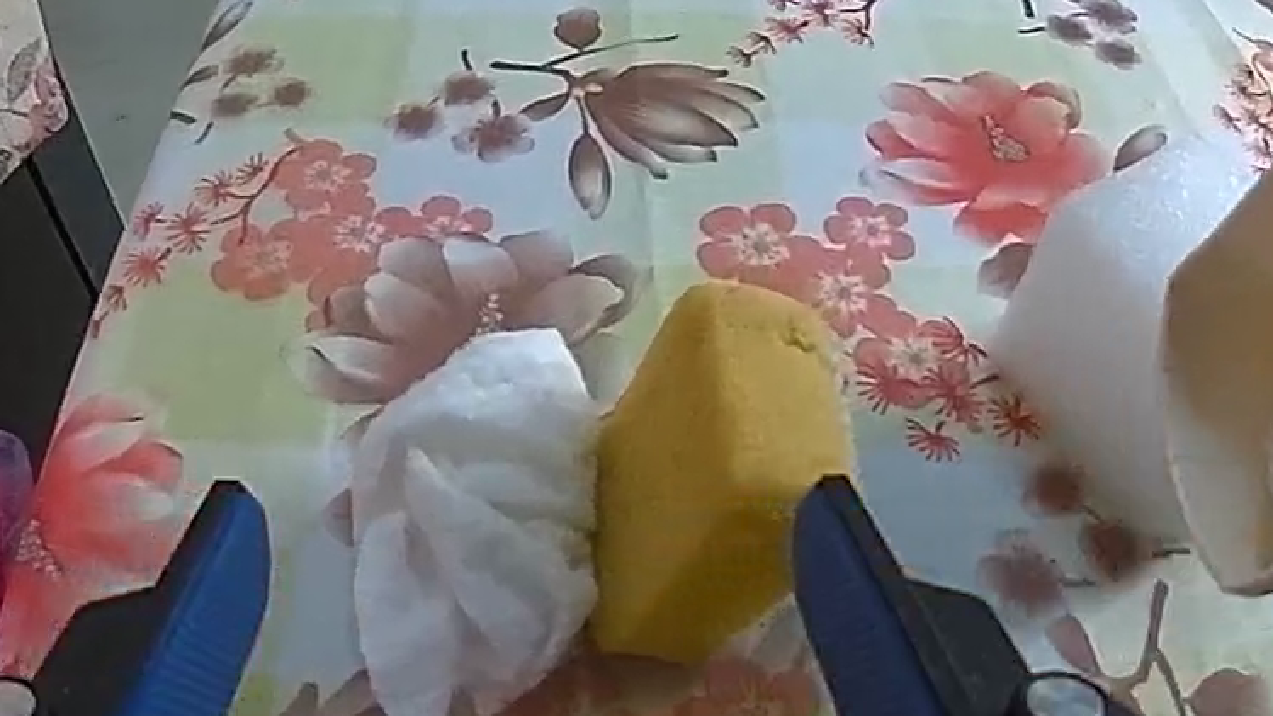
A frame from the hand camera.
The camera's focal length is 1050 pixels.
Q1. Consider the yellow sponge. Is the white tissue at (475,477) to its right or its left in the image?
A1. left

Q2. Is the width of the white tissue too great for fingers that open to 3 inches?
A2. No

